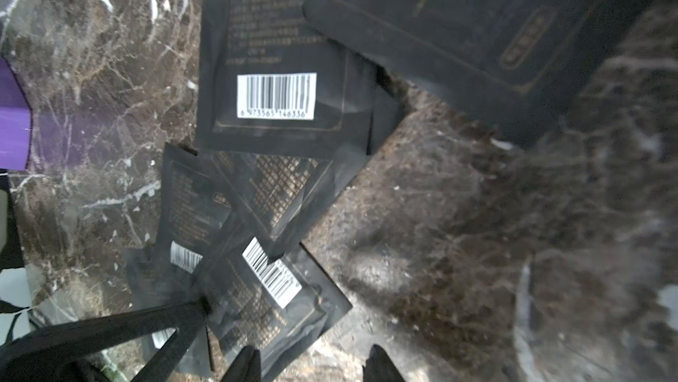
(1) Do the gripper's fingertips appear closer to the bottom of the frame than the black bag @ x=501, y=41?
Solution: Yes.
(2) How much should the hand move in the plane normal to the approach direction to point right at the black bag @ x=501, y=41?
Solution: 51 millimeters right, 94 millimeters up.
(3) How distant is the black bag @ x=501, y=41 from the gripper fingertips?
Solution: About 108 millimeters.
